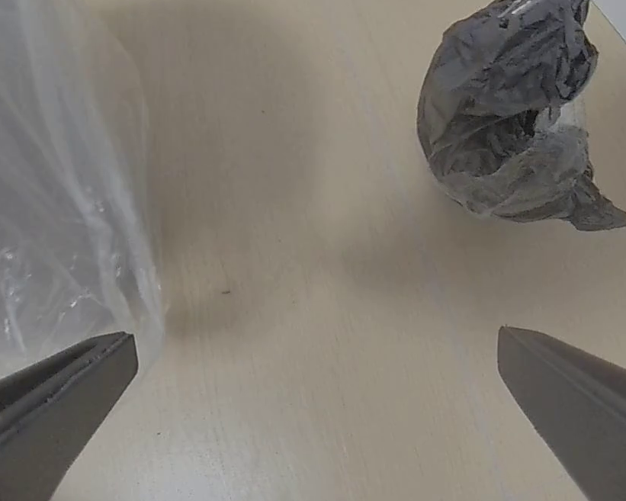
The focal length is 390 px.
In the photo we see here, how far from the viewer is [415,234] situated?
0.813ft

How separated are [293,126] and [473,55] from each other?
0.17 m

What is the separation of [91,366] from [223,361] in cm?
16.3

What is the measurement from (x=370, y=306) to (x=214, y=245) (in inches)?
4.13

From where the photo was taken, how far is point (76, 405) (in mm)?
74

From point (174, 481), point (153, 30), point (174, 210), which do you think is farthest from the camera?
point (153, 30)

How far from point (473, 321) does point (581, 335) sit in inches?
2.88

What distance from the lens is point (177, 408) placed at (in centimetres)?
23.3

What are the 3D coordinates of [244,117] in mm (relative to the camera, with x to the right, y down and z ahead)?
(-51, -96, 277)

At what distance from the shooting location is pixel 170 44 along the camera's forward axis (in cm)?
30.0

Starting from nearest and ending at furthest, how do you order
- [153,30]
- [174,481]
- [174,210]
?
[174,481] < [174,210] < [153,30]

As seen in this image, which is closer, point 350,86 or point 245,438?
point 245,438

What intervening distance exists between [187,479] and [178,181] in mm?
190

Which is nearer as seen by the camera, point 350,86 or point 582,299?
point 582,299

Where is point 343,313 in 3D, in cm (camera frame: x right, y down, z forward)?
(1.8, 3.8, 24.0)

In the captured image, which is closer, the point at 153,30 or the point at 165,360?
the point at 165,360

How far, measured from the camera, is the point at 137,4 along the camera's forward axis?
316mm

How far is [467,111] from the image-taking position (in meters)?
0.12

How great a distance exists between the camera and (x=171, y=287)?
25.1 cm

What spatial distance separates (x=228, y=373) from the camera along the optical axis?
0.777 feet

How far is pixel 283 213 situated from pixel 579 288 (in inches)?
7.83

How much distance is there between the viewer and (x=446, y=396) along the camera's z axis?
224 mm

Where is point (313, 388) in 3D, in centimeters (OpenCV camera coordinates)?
(0.0, 8.0, 23.1)
